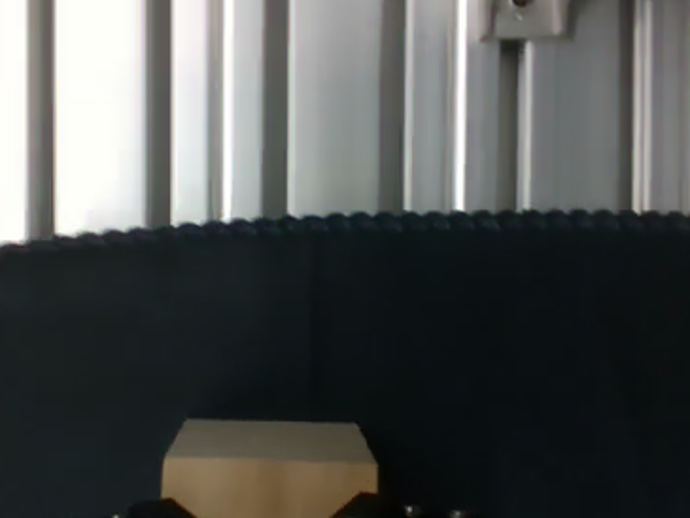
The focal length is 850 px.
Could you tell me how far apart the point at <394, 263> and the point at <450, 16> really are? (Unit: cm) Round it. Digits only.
8
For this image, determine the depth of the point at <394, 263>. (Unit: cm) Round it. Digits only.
29
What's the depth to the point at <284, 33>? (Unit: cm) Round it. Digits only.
29
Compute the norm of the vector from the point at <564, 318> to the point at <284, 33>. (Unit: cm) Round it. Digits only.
13
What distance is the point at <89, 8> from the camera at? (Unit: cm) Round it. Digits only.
28
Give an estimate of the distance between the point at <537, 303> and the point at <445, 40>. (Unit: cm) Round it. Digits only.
9
